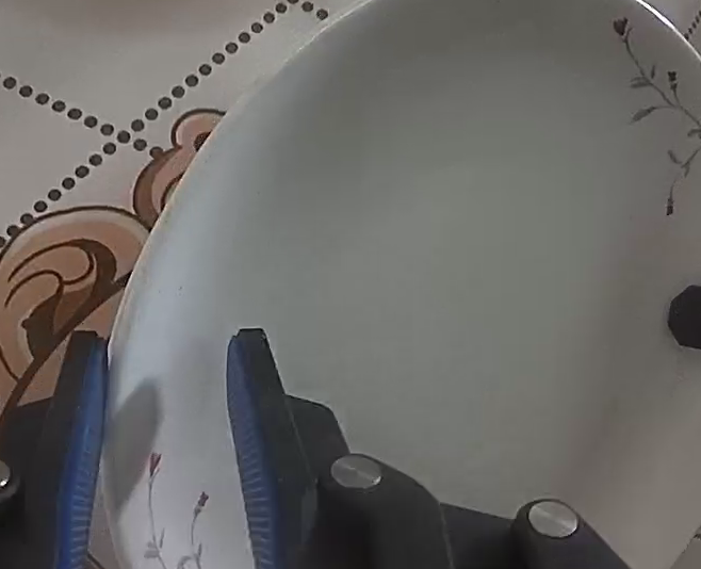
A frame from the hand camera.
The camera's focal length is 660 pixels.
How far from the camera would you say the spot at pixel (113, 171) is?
Close to 16.2 centimeters.
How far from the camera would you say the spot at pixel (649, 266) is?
Close to 19.9 centimeters.
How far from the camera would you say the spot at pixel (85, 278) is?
Close to 16.4 centimeters.
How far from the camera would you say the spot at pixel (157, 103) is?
Close to 16.4 centimeters.
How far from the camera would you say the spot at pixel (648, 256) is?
Close to 19.8 centimeters.
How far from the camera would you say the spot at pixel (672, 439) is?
Close to 20.7 centimeters.
